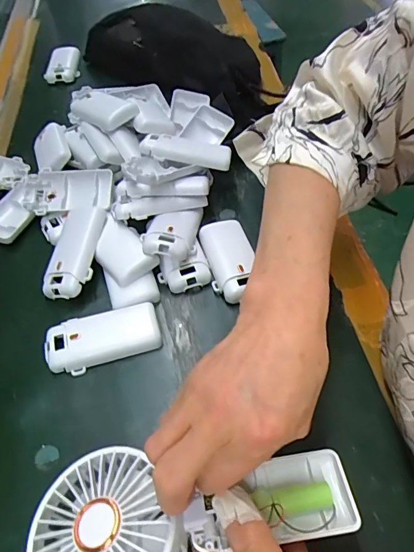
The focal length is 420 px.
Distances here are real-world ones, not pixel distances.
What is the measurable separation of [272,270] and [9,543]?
24.1cm

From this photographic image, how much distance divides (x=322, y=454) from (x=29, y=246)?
33.9cm

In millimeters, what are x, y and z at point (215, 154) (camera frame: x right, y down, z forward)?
(9, -125, 434)

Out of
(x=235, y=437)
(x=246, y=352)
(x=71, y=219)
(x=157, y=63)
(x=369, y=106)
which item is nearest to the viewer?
(x=235, y=437)

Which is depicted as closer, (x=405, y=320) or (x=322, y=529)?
(x=322, y=529)

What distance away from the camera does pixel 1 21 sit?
0.822m

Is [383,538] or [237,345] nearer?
[237,345]

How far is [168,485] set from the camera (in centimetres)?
19.5

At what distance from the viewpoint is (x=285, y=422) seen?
0.653 feet

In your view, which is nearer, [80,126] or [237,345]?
[237,345]

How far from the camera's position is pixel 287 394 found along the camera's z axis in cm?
20.6

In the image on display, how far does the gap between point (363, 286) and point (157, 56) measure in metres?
0.417

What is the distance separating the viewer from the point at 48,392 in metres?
0.330

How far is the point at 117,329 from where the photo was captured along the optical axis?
351 mm

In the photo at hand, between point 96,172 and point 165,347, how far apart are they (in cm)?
20.4

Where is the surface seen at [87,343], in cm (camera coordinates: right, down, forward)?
(-9.7, 5.5, 33.9)

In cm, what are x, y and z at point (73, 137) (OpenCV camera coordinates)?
(-15.7, -16.4, 49.4)

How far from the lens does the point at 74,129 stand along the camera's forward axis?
498 millimetres

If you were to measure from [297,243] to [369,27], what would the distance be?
17.9cm

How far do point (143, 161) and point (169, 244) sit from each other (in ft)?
0.353

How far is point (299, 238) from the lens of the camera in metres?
0.256

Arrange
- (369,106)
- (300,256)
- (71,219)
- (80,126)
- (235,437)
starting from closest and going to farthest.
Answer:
1. (235,437)
2. (300,256)
3. (369,106)
4. (71,219)
5. (80,126)

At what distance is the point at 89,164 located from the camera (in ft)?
1.502
